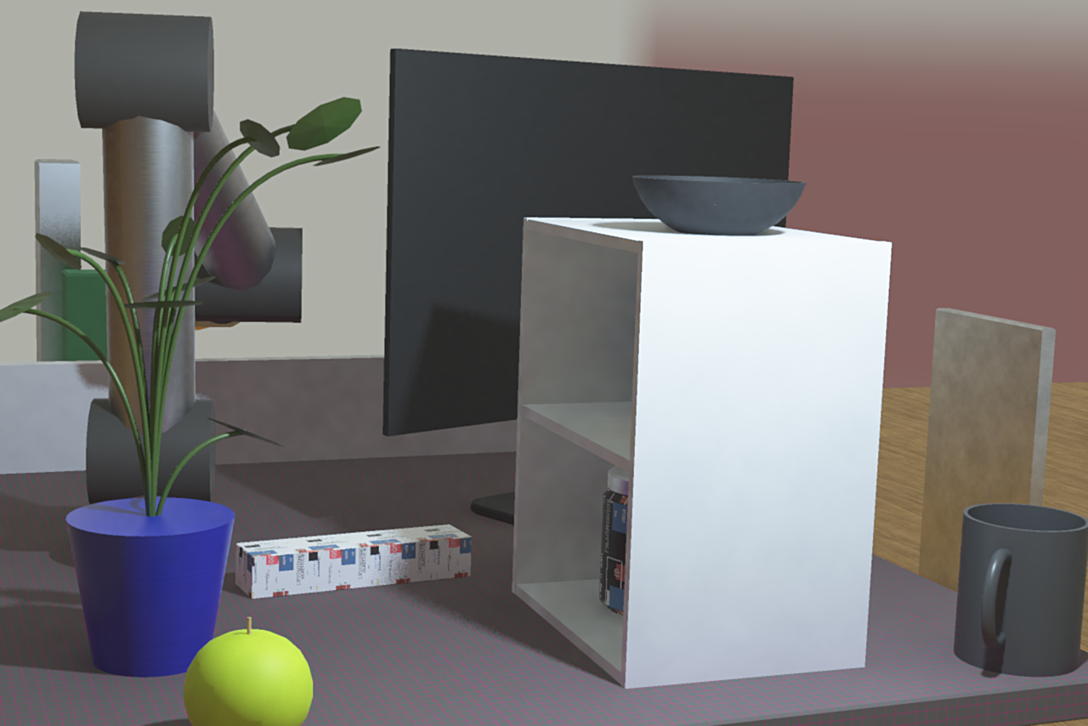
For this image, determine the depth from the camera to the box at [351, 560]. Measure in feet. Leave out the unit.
4.4

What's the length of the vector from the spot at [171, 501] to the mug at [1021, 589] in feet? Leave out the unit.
2.0

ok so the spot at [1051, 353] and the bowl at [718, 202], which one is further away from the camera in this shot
spot at [1051, 353]

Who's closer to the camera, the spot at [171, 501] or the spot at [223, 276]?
spot at [171, 501]

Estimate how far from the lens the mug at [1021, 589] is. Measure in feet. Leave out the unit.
3.9

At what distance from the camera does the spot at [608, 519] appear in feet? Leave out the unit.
4.2

